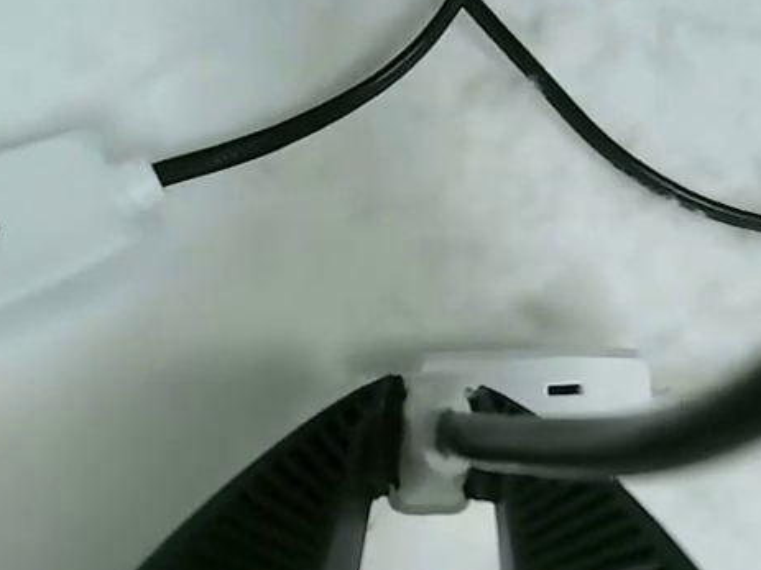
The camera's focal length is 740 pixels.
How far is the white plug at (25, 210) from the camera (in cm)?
14.1
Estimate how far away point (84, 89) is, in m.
0.15
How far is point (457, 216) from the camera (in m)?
0.16
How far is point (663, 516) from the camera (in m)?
0.16
